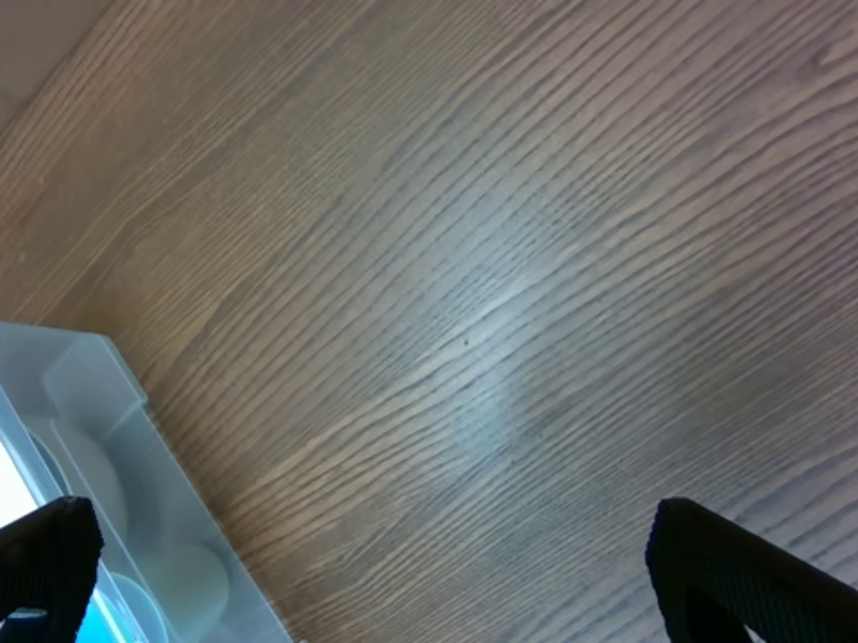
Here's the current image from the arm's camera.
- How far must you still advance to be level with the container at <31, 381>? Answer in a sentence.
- The axial distance from the jaws to the container at <31, 381> is 24.4 cm.
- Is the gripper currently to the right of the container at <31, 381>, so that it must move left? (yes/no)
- Yes
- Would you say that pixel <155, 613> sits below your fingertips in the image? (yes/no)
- Yes.
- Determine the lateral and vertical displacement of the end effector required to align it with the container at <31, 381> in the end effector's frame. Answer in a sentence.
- Aligning the claw with the container at <31, 381> in the gripper's frame takes 21.4 cm to the left and 11.7 cm down.
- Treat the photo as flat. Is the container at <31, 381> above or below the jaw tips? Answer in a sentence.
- In the photo, the container at <31, 381> is above the jaw tips.
